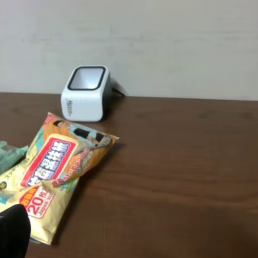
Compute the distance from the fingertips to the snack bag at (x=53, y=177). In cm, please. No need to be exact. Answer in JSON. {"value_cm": 25}
